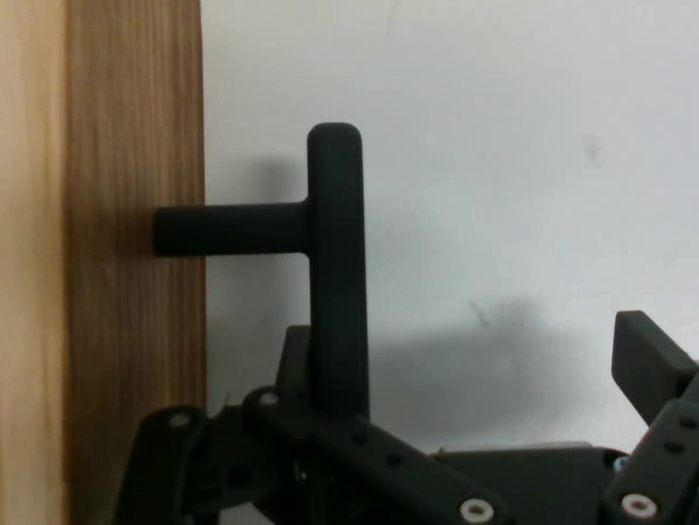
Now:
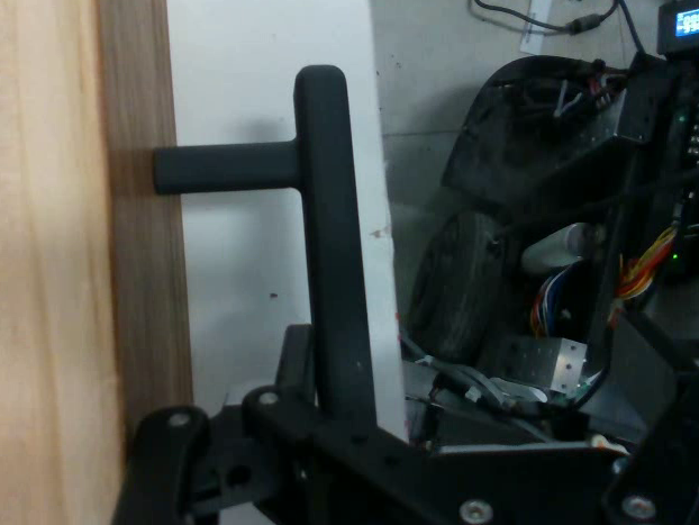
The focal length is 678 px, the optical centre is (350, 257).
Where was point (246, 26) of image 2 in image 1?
out of view
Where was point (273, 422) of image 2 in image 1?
on the gripper
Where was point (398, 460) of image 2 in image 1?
on the gripper
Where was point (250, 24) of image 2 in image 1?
out of view
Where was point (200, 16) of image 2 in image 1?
out of view
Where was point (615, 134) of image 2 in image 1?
out of view
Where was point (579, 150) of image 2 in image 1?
out of view
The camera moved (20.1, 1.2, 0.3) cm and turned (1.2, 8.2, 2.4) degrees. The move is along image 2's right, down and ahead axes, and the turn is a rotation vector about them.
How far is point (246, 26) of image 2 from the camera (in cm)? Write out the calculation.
Match in image 1: out of view, so can't triangulate
Depth by eye ≈ 25.5 cm
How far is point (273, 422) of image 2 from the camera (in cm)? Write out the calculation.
Match in image 1: it moves with the camera, so can't triangulate
Depth by eye ≈ 12.6 cm
